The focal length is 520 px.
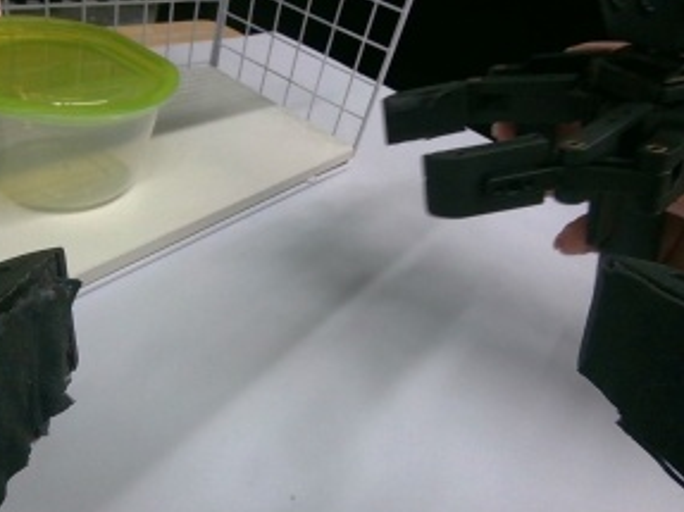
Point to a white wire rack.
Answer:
(311, 39)

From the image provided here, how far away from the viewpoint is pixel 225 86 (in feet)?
1.355

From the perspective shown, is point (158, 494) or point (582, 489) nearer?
point (158, 494)

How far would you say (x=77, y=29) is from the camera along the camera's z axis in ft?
0.855

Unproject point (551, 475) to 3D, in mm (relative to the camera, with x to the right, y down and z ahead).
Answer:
(90, 96, 237)

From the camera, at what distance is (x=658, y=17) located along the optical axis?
0.697ft

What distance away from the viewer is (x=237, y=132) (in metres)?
0.359

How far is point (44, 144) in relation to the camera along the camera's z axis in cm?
20.8

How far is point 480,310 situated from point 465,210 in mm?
141

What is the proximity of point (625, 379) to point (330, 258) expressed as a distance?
22.4 centimetres

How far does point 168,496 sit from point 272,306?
0.108 metres

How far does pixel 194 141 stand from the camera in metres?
0.331

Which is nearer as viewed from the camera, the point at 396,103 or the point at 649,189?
the point at 649,189

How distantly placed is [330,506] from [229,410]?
0.052 metres

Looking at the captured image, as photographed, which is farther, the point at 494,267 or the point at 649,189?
the point at 494,267

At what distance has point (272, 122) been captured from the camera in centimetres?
38.8

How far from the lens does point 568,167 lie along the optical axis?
0.180 metres

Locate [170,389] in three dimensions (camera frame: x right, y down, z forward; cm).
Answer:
(-6.9, 5.4, 20.2)

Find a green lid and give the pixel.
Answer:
[46,103]
